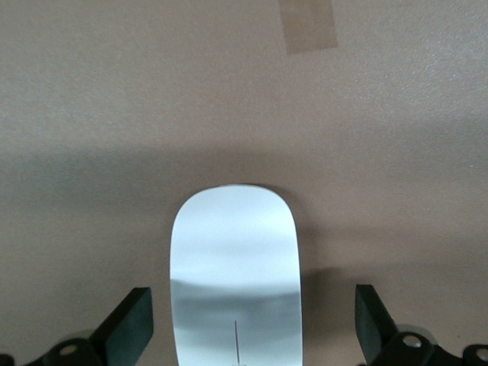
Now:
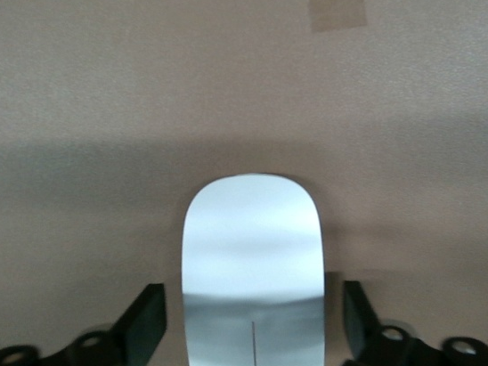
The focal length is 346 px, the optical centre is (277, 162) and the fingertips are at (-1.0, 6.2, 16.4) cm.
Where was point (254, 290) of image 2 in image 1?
[238, 288]
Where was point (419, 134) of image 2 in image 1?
[389, 146]
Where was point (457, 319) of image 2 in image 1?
[437, 317]
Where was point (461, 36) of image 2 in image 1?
[425, 56]
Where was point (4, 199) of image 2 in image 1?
[6, 210]
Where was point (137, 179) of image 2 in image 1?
[129, 191]
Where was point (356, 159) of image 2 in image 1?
[331, 170]
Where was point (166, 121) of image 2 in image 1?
[155, 137]
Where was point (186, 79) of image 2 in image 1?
[173, 98]
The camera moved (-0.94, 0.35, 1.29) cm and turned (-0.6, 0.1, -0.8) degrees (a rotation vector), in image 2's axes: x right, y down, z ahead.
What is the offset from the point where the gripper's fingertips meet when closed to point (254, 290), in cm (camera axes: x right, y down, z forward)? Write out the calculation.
Match in image 1: (238, 288)
Lens distortion: small
Without the rotation = (238, 288) rotated by (0.6, -0.1, 0.8) degrees = (236, 283)
Disparity in x = 236 − 254 = -18 px
Pixels from centre = 236 − 277 = -41 px
Depth = (focal length × move right − pixels from centre × move ahead) ÷ disparity = (346 × (-0.94) − (-41) × 1.29) ÷ (-18) = (-325.24 − (-52.89)) ÷ (-18) = -272.35 ÷ (-18) = 15.1 cm
Right of the camera = (x − centre x) × depth ÷ focal length = (254 − 277) × 15.1 ÷ 346 = -1.0 cm
Down from the camera = (y − centre y) × depth ÷ focal length = (290 − 162) × 15.1 ÷ 346 = 5.6 cm
Offset = (right, down, depth) − fingertips = (-1.0, 5.6, 15.1) − (-1.0, 6.2, 16.4) = (0.0, -0.6, -1.3) cm
Between the fingers? yes
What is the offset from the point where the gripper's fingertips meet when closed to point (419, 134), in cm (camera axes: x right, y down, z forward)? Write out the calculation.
Match in image 1: (389, 146)
Lens distortion: small
Without the rotation = (389, 146) rotated by (0.6, -0.1, 0.8) degrees = (389, 144)
Disparity in x = 389 − 419 = -30 px
Pixels from centre = 389 − 277 = 112 px
Depth = (focal length × move right − pixels from centre × move ahead) ÷ disparity = (346 × (-0.94) − 112 × 1.29) ÷ (-30) = (-325.24 − 144.48) ÷ (-30) = -469.72 ÷ (-30) = 15.7 cm
Right of the camera = (x − centre x) × depth ÷ focal length = (419 − 277) × 15.7 ÷ 346 = 6.4 cm
Down from the camera = (y − centre y) × depth ÷ focal length = (134 − 162) × 15.7 ÷ 346 = -1.3 cm
Offset = (right, down, depth) − fingertips = (6.4, -1.3, 15.7) − (-1.0, 6.2, 16.4) = (7.4, -7.5, -0.7) cm
Between the fingers? no
